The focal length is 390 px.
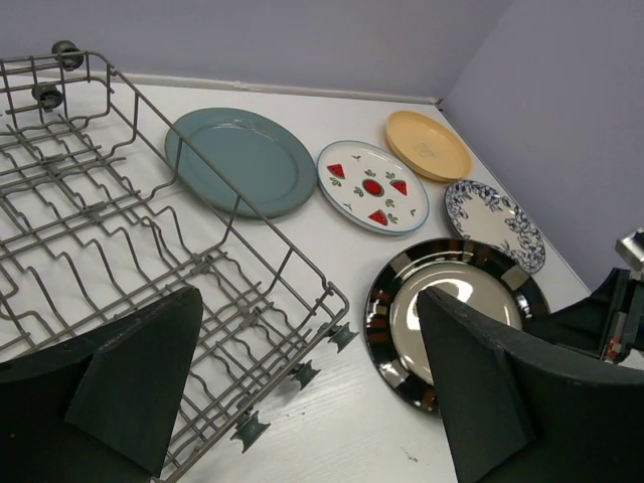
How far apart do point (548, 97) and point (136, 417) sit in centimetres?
93.5

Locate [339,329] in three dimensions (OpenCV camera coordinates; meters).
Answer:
(0.014, 0.078, 0.371)

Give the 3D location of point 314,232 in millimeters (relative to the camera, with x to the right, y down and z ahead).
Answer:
(-15, -20, 558)

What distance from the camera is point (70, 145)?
1.588 feet

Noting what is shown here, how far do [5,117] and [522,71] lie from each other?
918 millimetres

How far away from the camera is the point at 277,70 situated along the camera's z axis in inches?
28.99

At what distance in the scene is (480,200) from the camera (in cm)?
76.3

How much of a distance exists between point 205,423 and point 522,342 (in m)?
0.33

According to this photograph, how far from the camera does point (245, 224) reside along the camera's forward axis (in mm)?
519

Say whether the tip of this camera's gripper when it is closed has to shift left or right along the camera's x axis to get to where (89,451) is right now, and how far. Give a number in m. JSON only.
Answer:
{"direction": "left", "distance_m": 0.042}

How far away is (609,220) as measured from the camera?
0.74m

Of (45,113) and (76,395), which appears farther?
(45,113)

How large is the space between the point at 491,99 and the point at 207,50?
25.04 inches

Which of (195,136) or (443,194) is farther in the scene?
(443,194)

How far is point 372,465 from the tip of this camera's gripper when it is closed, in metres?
0.33

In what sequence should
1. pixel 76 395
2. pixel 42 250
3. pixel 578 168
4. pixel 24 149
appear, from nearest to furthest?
1. pixel 76 395
2. pixel 42 250
3. pixel 24 149
4. pixel 578 168

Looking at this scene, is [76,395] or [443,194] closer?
[76,395]

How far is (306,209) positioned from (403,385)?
275 mm

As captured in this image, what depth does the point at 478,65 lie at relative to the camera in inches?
36.29

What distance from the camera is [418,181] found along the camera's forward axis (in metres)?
0.71

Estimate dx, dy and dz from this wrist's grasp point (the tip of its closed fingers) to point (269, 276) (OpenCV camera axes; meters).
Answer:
(-0.063, 0.020, 0.337)

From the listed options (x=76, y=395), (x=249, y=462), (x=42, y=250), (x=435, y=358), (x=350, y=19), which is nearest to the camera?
(x=76, y=395)

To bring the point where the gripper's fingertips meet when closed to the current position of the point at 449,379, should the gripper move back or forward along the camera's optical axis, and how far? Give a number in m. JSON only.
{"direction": "back", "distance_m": 0.037}

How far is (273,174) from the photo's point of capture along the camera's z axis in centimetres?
58.2

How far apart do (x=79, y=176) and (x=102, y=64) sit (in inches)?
9.31

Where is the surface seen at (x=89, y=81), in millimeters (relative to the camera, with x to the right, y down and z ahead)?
(-302, -213, 499)

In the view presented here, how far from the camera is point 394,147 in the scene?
29.46 inches
